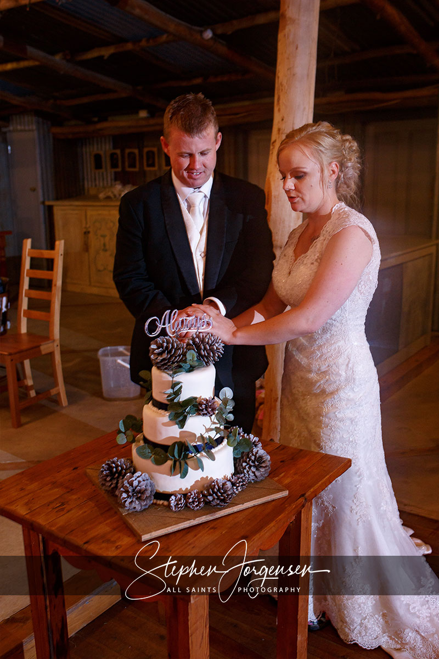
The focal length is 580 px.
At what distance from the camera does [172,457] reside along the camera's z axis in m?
1.42

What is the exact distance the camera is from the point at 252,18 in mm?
5406

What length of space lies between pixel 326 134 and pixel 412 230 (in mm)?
5613

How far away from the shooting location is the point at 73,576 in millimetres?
2326

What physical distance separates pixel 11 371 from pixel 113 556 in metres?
3.15

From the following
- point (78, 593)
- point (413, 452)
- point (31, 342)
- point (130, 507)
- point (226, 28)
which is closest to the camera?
point (130, 507)

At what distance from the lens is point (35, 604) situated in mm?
1667

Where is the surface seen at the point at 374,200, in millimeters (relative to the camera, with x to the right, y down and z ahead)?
(1961, -1628, 7328)

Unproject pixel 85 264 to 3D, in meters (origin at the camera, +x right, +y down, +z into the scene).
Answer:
(-2.16, -1.05, 9.32)

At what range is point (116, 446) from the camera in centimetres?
187

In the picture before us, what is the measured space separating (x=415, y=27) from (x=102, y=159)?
19.3ft

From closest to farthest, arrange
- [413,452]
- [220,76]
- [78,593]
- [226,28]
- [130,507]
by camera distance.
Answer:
[130,507], [78,593], [413,452], [226,28], [220,76]

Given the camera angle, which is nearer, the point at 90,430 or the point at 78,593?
the point at 78,593

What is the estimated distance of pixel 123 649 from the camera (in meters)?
2.04

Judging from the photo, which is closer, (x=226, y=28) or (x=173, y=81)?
(x=226, y=28)

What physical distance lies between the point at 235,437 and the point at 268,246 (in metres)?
1.05

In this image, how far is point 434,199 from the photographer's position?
6.34 metres

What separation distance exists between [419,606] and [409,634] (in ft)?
0.34

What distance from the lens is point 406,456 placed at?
3.66 meters

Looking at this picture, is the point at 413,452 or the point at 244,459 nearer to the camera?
the point at 244,459

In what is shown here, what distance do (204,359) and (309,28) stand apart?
2.25m

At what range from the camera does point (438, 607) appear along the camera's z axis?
6.82 feet

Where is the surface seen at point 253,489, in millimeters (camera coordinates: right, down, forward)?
(92, 427, 1553)
